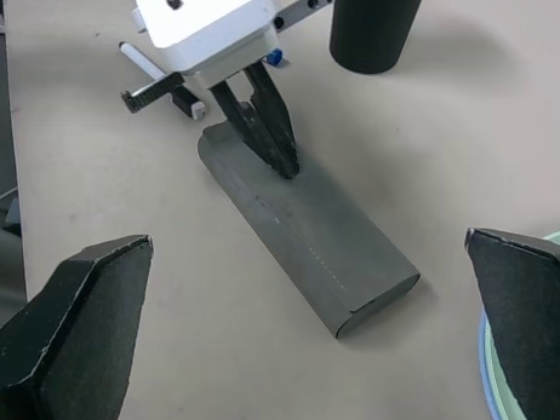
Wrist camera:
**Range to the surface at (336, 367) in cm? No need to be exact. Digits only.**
25

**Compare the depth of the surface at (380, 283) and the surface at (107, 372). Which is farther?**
surface at (380, 283)

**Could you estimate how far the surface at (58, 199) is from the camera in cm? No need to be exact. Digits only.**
30

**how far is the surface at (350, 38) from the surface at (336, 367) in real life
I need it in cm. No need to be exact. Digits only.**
24

